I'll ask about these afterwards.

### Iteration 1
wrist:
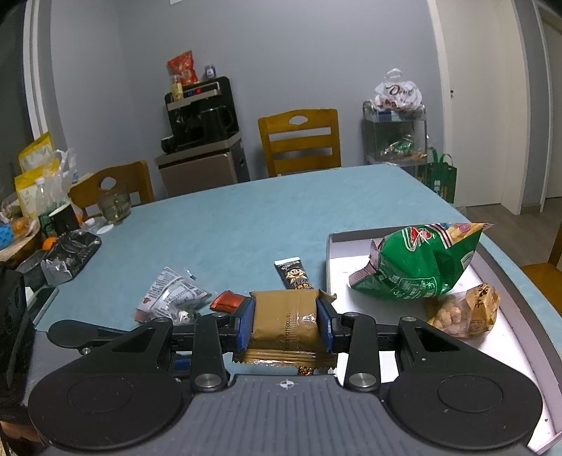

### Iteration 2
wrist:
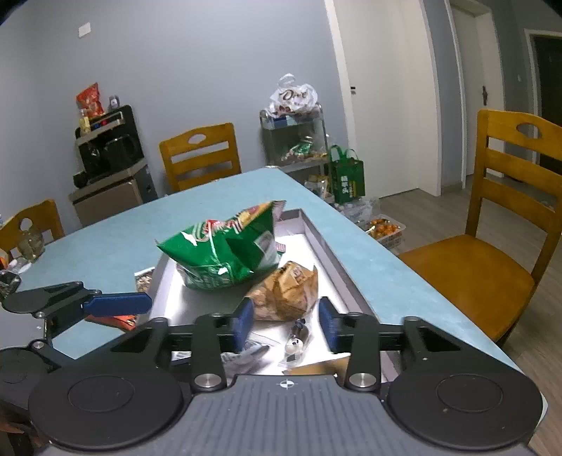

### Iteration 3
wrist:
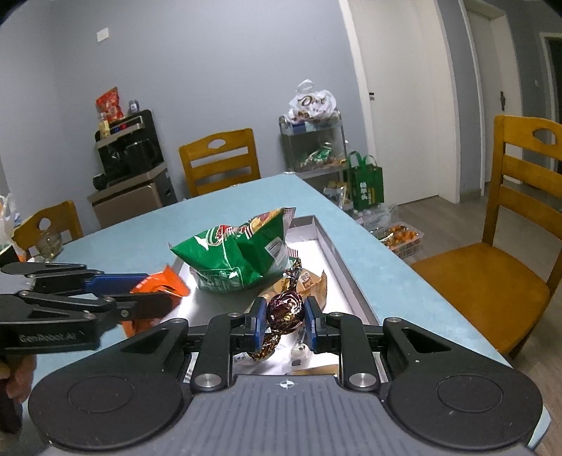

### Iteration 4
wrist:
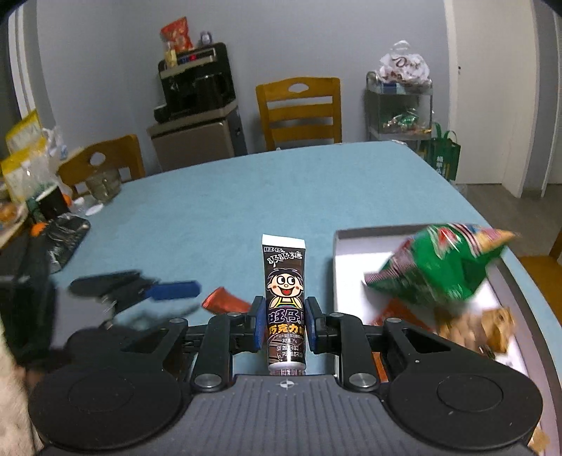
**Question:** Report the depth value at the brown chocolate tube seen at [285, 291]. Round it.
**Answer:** 15 cm.

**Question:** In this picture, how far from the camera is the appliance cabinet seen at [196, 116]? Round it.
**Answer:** 109 cm.

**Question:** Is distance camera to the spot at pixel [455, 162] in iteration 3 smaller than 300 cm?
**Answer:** Yes.

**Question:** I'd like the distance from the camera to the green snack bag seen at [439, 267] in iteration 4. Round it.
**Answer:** 18 cm.

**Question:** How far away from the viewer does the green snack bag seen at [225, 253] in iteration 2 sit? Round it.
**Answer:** 23 cm.

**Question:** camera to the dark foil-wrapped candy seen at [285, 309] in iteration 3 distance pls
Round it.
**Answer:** 14 cm.

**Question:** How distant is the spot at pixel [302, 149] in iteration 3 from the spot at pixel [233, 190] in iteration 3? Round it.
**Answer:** 97 cm.

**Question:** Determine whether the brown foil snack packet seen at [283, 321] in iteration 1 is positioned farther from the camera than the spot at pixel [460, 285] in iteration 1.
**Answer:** No.

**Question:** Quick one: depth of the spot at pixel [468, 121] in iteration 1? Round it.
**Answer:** 149 cm.

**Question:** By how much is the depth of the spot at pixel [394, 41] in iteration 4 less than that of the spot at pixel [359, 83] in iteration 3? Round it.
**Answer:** 42 cm.

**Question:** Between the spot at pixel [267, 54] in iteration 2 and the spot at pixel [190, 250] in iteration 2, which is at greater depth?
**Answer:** The spot at pixel [267, 54] in iteration 2.

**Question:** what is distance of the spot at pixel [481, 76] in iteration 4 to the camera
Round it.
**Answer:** 123 cm.

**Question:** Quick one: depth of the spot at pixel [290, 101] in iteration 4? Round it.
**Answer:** 135 cm.

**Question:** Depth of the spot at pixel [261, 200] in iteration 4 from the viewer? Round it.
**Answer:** 46 cm.

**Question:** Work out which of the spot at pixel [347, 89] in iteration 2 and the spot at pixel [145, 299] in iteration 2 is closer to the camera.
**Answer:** The spot at pixel [145, 299] in iteration 2.

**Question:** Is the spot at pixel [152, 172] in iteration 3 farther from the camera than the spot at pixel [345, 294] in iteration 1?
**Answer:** Yes.

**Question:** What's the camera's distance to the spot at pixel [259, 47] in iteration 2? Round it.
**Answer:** 131 cm.

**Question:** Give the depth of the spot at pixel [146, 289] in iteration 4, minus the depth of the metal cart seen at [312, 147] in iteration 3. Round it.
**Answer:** -134 cm.

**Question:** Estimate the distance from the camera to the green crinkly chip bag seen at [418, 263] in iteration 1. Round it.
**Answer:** 21 cm.

